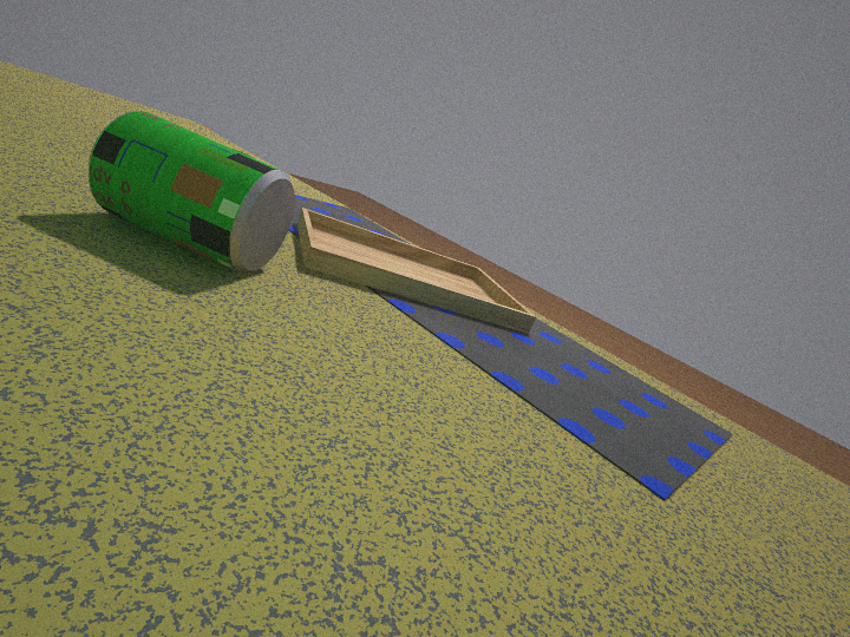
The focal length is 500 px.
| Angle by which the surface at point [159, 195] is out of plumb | 2 degrees |
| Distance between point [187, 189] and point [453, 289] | 29cm |
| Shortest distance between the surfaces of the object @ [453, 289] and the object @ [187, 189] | 3cm |
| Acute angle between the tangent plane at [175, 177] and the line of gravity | 20 degrees |
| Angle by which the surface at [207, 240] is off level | 63 degrees |
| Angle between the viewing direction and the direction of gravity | 73 degrees |
